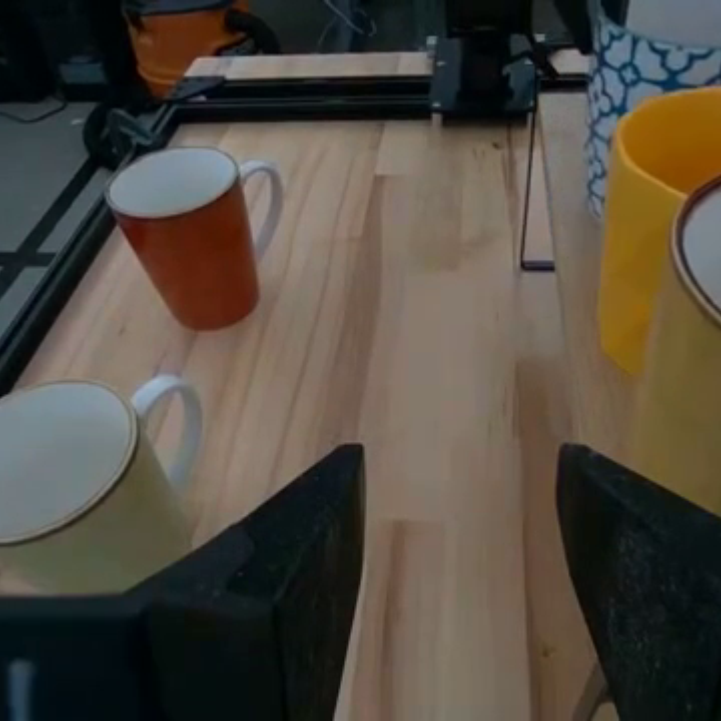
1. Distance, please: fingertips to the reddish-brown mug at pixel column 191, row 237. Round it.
40 cm.
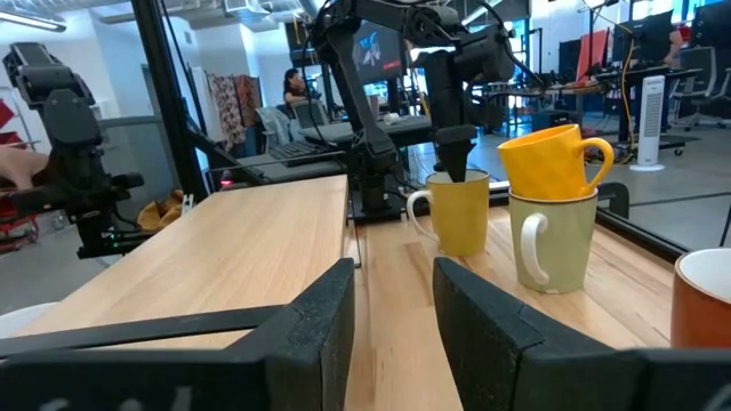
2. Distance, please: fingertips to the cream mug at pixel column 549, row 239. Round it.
37 cm.
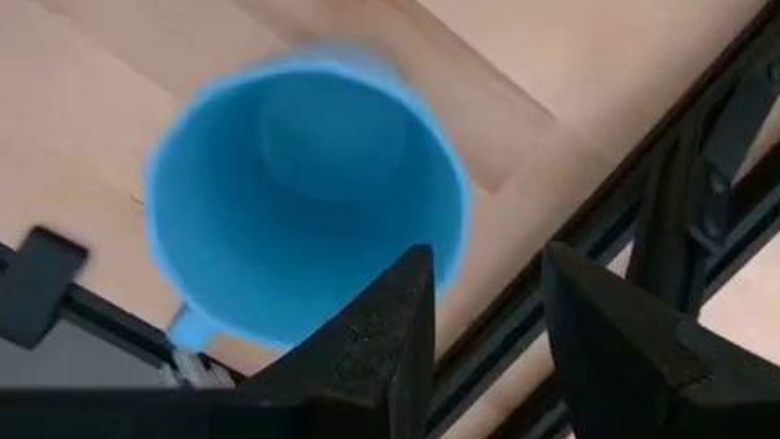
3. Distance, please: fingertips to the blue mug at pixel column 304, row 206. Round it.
15 cm.
